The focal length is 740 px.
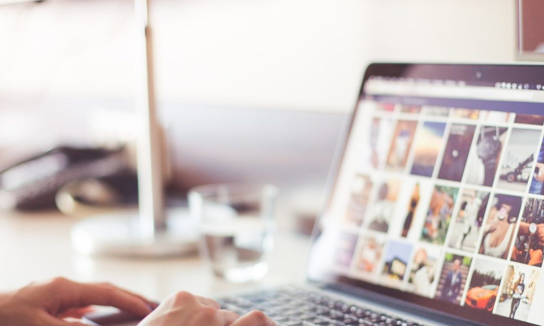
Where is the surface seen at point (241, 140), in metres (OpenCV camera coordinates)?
(-0.06, -0.04, 1.50)

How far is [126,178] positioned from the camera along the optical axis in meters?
1.56

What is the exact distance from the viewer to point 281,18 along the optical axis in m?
1.41

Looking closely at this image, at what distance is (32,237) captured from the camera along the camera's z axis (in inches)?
51.9

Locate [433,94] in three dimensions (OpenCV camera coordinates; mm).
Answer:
(192, -82, 883)

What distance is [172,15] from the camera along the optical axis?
5.40 ft

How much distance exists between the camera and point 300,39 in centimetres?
138

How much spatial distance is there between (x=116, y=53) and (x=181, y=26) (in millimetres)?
293

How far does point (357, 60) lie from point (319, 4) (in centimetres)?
13

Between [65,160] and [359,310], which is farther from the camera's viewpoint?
[65,160]

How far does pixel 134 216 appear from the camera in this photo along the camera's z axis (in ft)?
4.49

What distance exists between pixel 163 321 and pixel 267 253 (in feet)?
1.62

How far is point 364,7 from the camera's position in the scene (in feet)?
4.10

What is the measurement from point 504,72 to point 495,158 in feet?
0.32

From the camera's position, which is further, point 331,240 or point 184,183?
point 184,183

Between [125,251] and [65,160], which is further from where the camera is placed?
[65,160]

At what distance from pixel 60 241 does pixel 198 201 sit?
1.11 feet

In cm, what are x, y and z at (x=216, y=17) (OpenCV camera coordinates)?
(-11, -30, 154)

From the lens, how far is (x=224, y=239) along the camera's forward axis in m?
1.03

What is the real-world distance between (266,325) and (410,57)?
2.11ft

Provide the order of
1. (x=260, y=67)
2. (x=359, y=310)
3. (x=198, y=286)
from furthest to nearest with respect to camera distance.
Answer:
(x=260, y=67) → (x=198, y=286) → (x=359, y=310)

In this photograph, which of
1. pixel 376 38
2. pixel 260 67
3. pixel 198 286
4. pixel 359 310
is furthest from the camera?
pixel 260 67

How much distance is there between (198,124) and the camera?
1604 mm
